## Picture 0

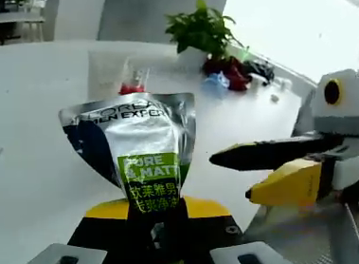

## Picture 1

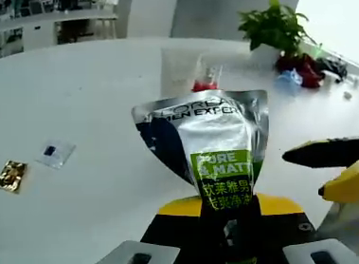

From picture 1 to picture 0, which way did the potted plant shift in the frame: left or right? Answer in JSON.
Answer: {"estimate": "left"}
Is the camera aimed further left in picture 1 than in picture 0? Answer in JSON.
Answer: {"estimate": "yes"}
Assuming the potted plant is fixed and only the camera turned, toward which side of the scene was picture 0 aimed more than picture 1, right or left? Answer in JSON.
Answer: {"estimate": "right"}
